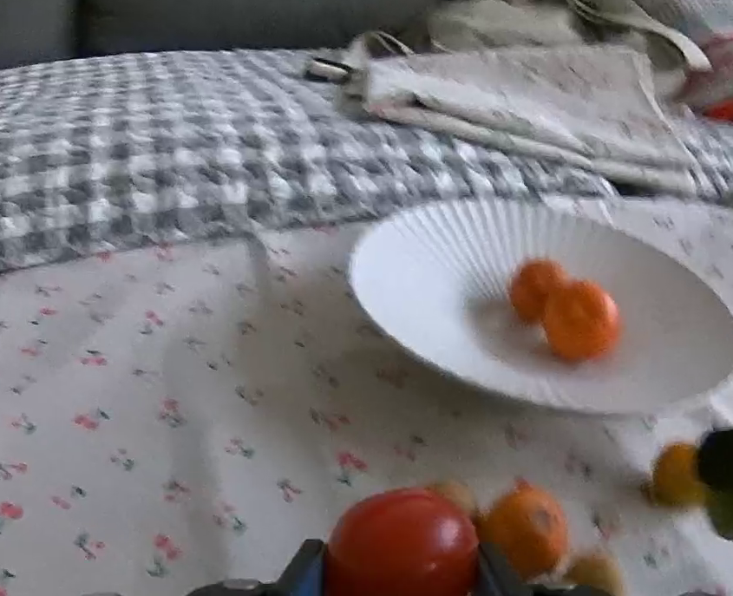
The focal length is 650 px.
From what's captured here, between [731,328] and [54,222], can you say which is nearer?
[731,328]

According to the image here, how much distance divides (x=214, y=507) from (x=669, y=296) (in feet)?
0.91

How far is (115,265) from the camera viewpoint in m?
0.40

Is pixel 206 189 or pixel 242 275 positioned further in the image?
pixel 206 189

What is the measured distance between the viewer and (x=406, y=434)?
0.922 ft

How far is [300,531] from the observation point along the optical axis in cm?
23.2

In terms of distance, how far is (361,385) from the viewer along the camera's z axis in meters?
0.31

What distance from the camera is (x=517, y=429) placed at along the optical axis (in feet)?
0.94

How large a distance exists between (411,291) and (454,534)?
8.59 inches

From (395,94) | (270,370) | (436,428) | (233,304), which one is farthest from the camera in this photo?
(395,94)

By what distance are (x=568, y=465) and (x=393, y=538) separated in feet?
0.54

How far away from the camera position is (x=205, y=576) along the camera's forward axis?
21.1 centimetres

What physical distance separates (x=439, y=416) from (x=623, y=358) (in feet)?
0.36

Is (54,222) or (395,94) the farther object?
(395,94)

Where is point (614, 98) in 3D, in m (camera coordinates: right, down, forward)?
(0.247, -0.212, 0.606)

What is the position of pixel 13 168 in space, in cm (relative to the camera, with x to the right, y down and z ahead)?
(-25.0, -10.0, 40.6)

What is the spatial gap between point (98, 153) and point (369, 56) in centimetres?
42.9

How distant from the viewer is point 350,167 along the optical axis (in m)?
0.46

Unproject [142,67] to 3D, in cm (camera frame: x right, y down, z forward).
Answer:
(-26.8, -28.5, 71.4)

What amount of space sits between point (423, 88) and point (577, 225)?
21.0 cm

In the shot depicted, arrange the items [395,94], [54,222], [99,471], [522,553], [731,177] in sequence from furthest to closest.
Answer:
[731,177] > [395,94] > [54,222] > [99,471] > [522,553]

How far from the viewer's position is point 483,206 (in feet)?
1.35

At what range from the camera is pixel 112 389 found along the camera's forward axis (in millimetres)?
300
